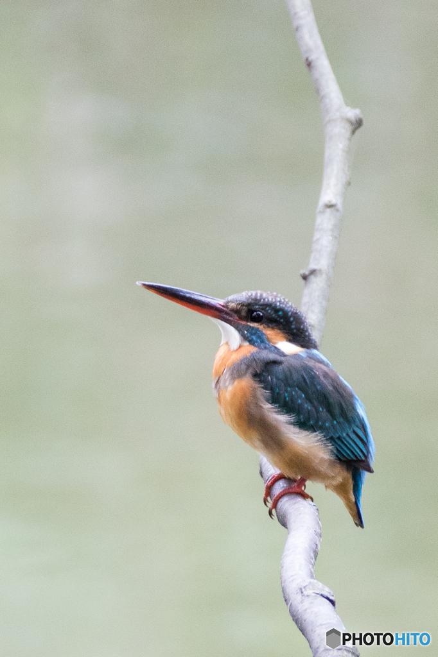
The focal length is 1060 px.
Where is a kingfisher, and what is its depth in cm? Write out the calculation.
Location: (285, 393)
Opposite edges: (167, 285), (362, 525)
Size in the image = sqrt((362 - 167)^2 + (525 - 285)^2) = 309 px
True size: about 12.8 cm
Distance from the camera = focal length * true size / size in the image = 1060 * 12.8 / 309 = 43.9 cm
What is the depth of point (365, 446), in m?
0.44
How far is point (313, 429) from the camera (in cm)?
43.9
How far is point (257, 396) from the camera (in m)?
0.44
